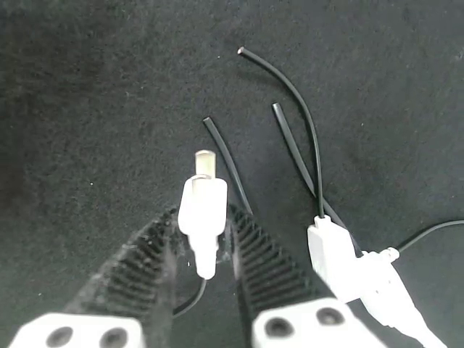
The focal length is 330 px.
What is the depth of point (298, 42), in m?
0.201
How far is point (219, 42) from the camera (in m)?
0.189
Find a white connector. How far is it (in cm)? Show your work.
Pixel: (204, 203)
Opposite edges: (180, 209), (225, 218)
Span in the image = sqrt((225 - 180)^2 + (218 - 209)^2) = 46 px
True span: about 1.7 cm
Distance = focal length * true span / span in the image = 330 * 1.7 / 46 = 12.2 cm
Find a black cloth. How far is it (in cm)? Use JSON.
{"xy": [112, 83], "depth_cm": 17.9}
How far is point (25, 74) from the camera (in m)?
0.168
